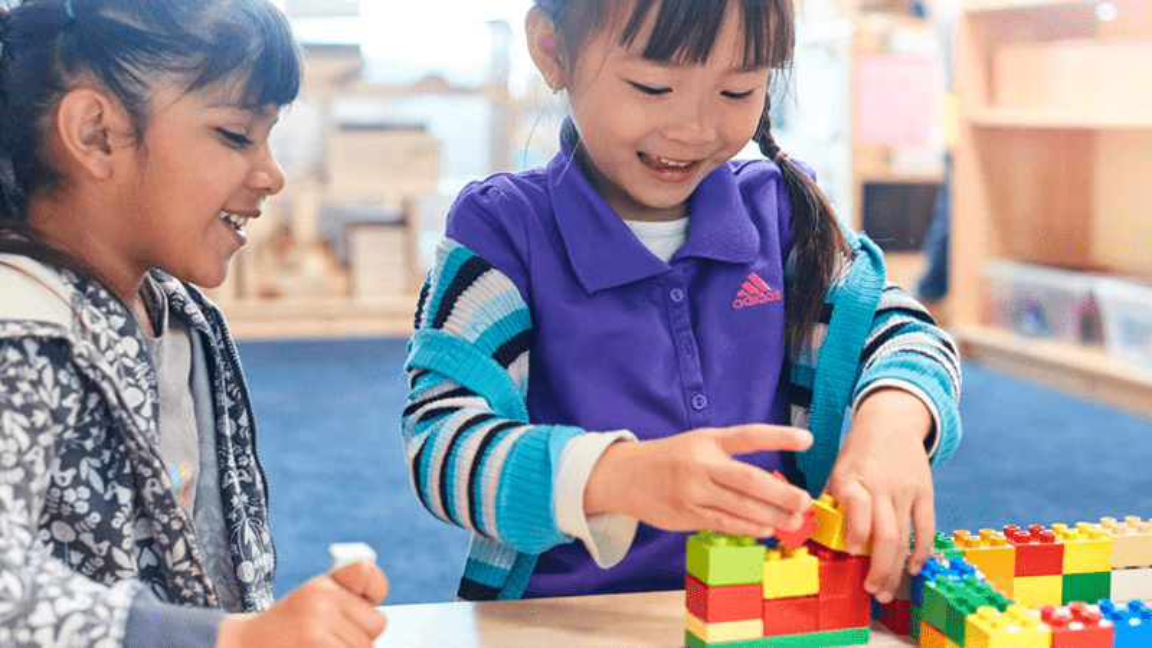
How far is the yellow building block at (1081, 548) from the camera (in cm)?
69.4
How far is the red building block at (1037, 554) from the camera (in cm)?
69.1
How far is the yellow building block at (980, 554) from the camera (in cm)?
69.1
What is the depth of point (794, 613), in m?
0.647
